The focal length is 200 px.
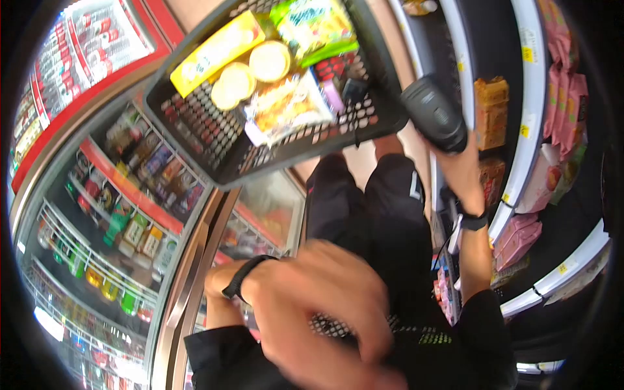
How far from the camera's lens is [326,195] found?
1.721 feet

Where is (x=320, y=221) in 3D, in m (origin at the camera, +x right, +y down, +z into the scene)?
(0.018, 0.082, 0.482)

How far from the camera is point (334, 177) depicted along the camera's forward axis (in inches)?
22.19

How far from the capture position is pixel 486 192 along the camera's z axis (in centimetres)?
56.2

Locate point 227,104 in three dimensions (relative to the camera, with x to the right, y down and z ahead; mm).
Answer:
(-214, -206, 434)

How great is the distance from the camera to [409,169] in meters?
0.536

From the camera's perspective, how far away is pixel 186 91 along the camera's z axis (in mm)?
337

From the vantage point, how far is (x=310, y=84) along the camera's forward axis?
357mm

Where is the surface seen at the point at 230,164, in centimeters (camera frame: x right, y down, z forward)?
(-24.4, -6.9, 55.0)

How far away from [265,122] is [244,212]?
0.669 meters

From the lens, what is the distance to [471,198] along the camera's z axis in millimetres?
210

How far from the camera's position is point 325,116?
398 mm

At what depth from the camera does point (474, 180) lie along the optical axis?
0.198m

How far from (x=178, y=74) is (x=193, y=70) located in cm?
4.6

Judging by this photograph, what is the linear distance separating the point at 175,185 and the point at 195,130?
1.225 feet
